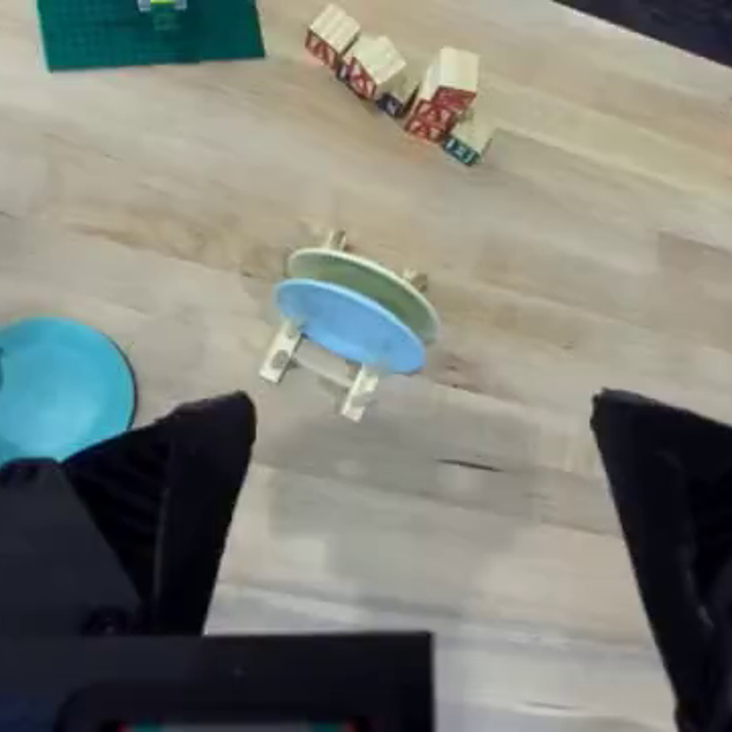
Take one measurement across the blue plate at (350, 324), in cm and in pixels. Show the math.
Physical size: about 11.1 cm
Opposite edges: (278, 289), (423, 361)
Size in pixels = sqrt((423 - 278)^2 + (361 - 289)^2) = 162 px
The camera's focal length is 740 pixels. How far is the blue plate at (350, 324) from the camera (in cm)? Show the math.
Distance from the camera = focal length * physical size / size in pixels = 740 * 11.1 / 162 = 50.7 cm
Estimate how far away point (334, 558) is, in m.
0.559
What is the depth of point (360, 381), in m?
0.566
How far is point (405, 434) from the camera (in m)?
0.584
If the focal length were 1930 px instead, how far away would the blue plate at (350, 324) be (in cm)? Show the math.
Distance from the camera = focal length * physical size / size in pixels = 1930 * 11.1 / 162 = 132.2 cm
